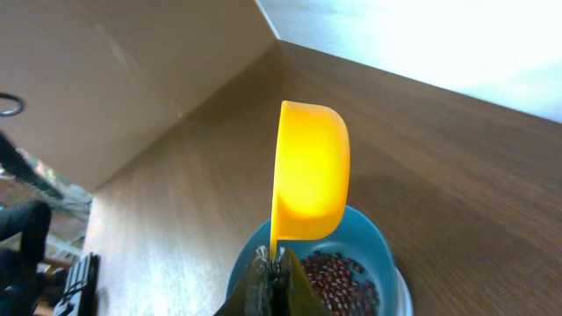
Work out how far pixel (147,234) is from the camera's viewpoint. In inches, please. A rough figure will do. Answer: 24
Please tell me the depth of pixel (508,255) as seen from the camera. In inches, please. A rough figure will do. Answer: 11
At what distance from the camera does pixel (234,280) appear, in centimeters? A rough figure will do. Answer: 30
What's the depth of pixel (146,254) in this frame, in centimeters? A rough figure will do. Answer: 57
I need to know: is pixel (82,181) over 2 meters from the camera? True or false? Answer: False
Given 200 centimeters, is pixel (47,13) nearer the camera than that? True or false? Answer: True
